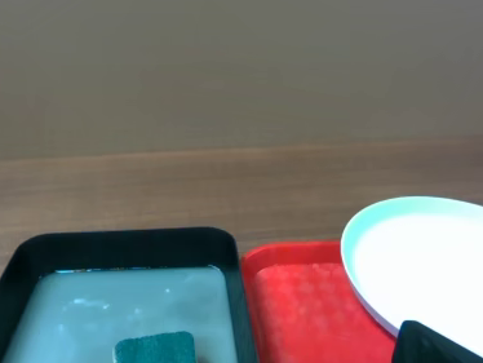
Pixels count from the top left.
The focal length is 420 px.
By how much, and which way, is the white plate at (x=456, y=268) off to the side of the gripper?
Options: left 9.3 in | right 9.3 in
right 9.3 in

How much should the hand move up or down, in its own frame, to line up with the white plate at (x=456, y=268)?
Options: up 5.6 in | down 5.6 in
down 5.6 in

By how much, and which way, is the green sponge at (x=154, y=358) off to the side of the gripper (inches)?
left 0.7 in

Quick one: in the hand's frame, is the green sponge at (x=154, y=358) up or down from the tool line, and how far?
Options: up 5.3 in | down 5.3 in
down 5.3 in

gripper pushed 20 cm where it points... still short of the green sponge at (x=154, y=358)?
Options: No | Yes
No

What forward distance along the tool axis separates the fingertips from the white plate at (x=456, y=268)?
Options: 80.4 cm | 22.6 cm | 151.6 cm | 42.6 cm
22.6 cm

